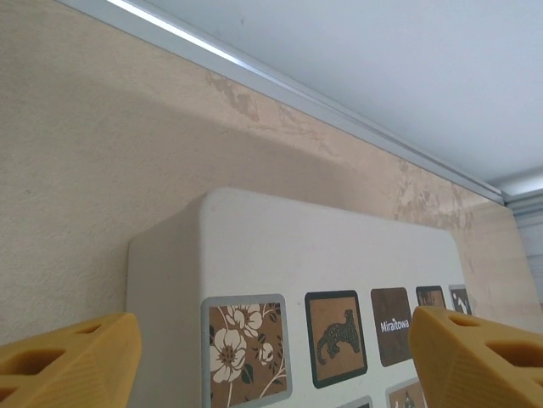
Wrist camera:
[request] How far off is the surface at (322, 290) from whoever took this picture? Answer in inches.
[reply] 6.1 inches
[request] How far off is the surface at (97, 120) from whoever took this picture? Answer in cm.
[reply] 19.4 centimetres
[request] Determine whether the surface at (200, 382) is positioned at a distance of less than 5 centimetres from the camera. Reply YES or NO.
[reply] NO
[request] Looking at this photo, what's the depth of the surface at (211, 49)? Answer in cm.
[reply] 27.8 centimetres
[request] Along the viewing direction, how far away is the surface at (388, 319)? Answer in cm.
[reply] 18.2 centimetres
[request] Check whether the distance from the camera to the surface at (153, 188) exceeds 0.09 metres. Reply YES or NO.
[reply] YES
